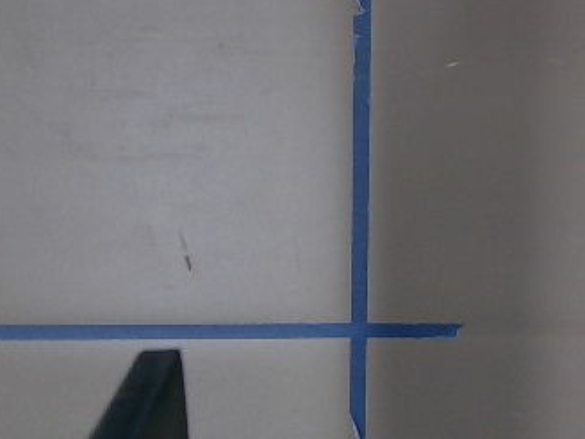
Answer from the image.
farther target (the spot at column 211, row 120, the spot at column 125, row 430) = The spot at column 211, row 120.
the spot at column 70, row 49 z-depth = 468 millimetres.
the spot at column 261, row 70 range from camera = 465 millimetres.
